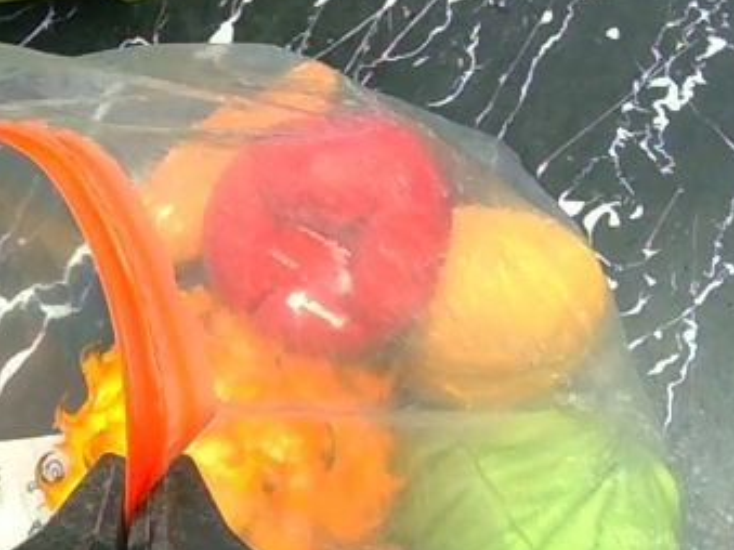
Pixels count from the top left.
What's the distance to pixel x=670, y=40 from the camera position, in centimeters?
40.1cm
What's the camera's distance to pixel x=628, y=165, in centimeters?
38.9cm
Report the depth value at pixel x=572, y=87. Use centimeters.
40.3cm
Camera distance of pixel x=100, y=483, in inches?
4.9in
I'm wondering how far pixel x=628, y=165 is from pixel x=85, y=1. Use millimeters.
265mm
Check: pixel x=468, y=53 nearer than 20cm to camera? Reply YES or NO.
NO
